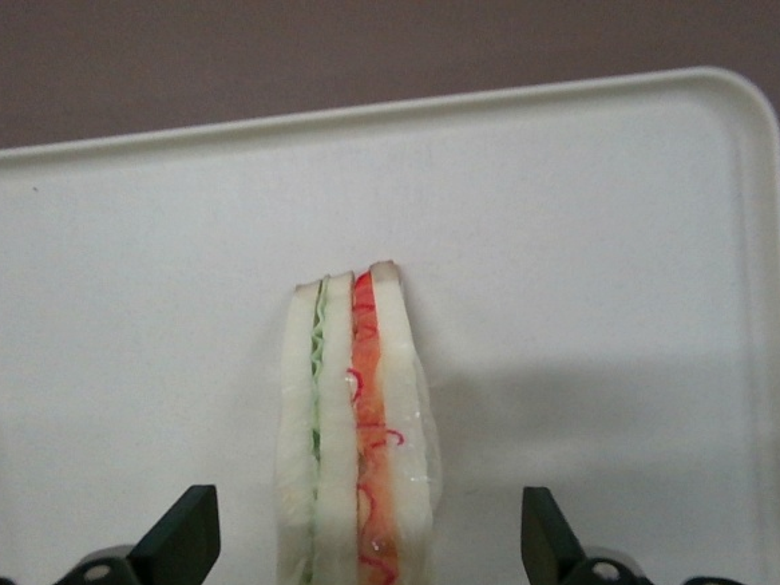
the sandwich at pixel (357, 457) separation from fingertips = 1.4 cm.
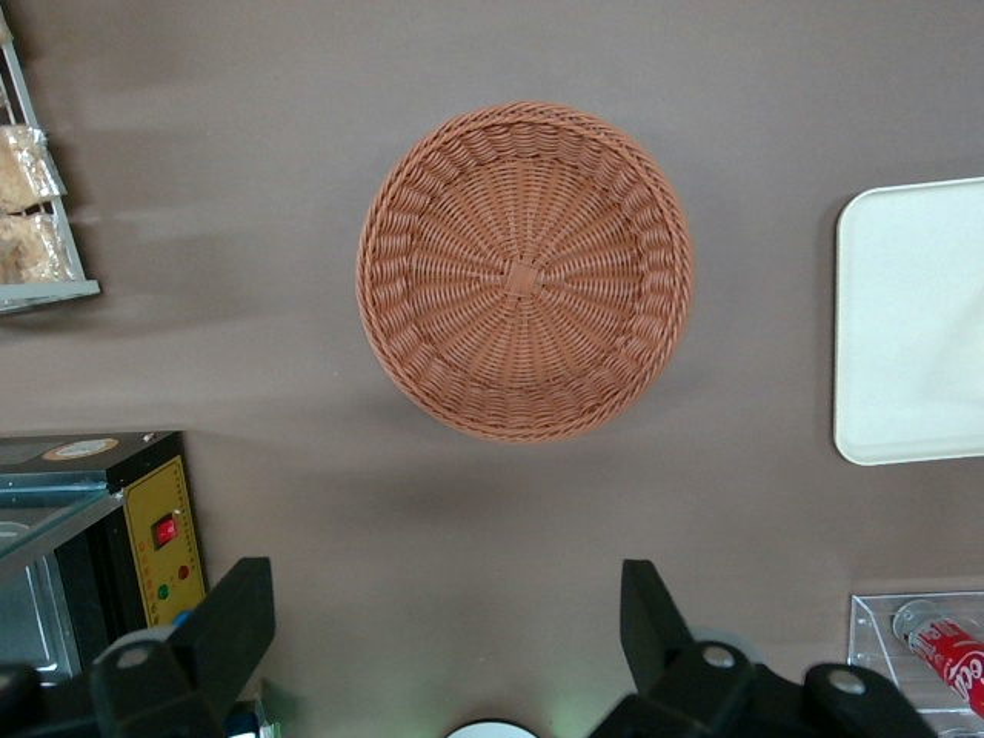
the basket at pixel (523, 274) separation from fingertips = 42.3 cm.
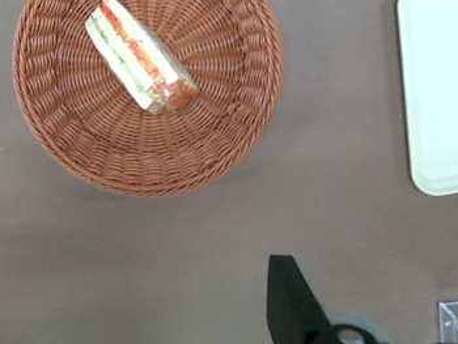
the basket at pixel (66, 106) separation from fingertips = 44.9 cm.
